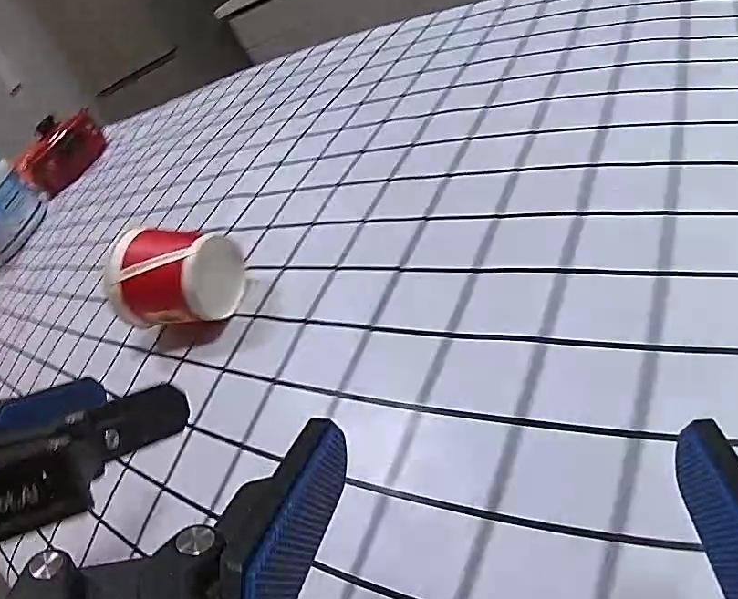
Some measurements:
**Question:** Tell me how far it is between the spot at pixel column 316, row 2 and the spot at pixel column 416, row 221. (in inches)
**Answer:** 73.4 inches

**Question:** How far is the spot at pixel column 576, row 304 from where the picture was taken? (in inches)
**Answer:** 8.7 inches

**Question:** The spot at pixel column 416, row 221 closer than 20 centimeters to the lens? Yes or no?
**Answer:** no

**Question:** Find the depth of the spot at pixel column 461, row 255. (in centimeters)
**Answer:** 27.5 centimeters

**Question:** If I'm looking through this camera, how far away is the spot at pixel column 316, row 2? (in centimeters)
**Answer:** 184.3 centimeters

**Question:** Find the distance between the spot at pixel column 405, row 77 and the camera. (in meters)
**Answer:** 0.463 meters

